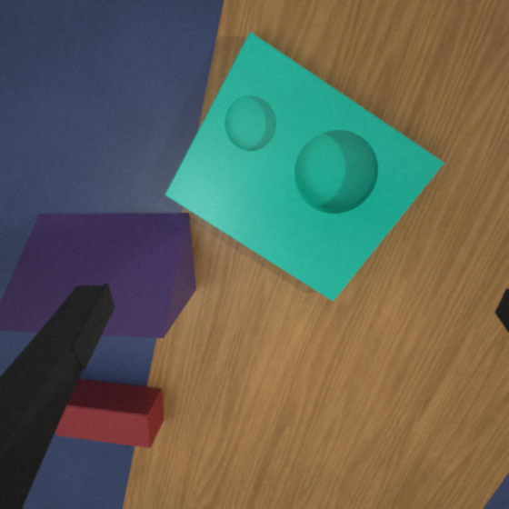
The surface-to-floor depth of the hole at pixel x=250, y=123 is 0.4 centimetres.
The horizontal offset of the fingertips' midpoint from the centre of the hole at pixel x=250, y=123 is 5.2 centimetres.
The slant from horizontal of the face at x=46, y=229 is 49°.
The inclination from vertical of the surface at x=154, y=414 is 0°.
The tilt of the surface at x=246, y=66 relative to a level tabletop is 0°.
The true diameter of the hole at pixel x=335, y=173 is 3.9 centimetres.
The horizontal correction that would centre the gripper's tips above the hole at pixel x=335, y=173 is 2.6 centimetres.
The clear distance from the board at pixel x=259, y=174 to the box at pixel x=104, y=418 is 11.9 centimetres.
